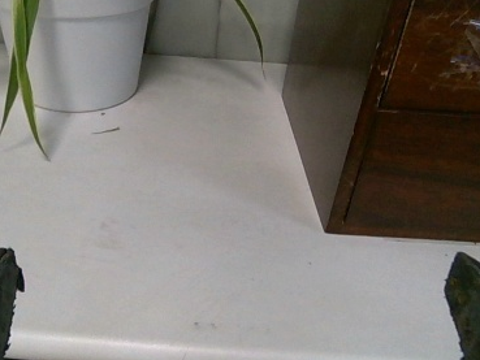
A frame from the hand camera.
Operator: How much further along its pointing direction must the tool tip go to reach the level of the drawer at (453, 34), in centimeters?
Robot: 24.0 centimeters
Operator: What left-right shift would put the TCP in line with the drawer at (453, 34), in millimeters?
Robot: right 160 millimeters
